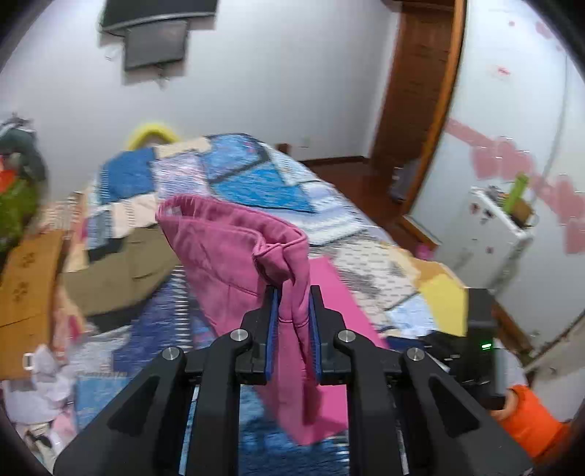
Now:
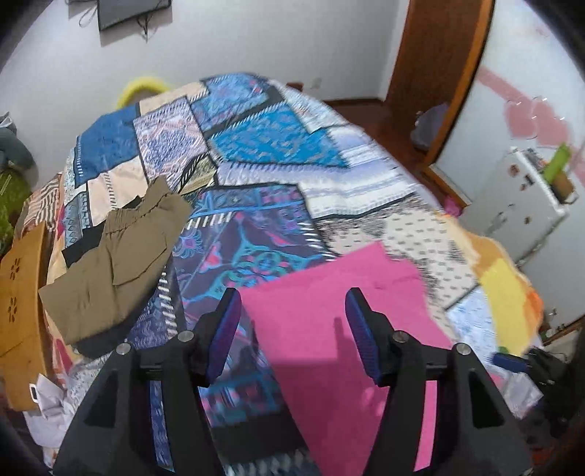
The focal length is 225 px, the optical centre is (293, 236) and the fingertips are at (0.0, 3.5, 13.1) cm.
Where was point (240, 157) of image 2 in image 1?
[234, 200]
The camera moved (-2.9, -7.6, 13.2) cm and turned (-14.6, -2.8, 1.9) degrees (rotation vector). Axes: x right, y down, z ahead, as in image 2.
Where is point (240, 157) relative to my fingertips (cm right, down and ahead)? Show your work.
Same point in image 1: (234, 200)
Lens distortion: too large to triangulate
Estimated depth ~ 32.4 cm
Right of the camera ~ -8.3 cm
Down from the camera ~ -12.1 cm
From the fingertips = (right, down, depth) - fingertips = (-8.3, -12.1, 32.4) - (0.0, 3.5, 13.1) = (-8.3, -15.6, 19.3) cm
Between the fingers? no
